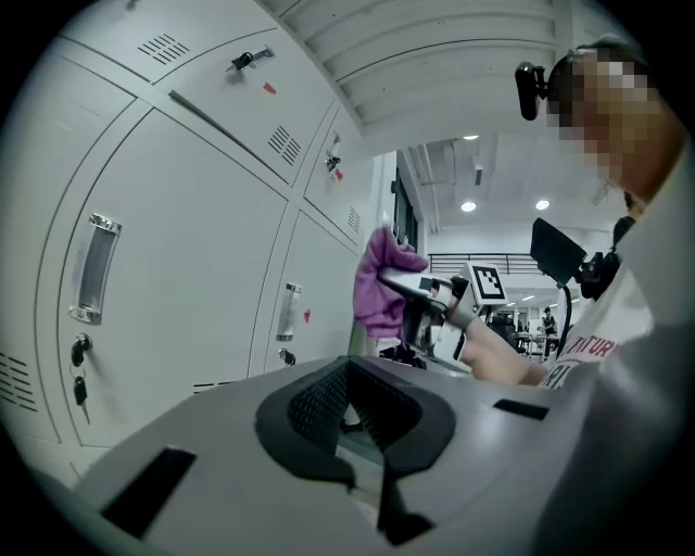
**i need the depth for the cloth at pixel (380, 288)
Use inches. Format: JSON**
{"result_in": 8.6}

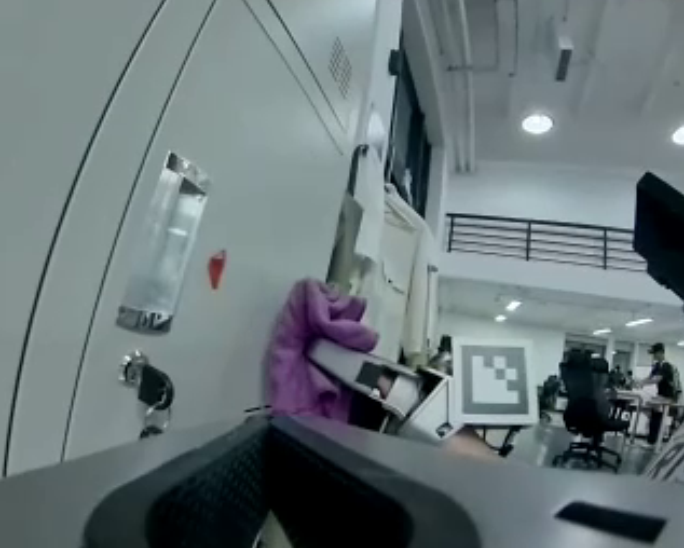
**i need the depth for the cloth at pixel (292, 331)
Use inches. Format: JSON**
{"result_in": 11.4}

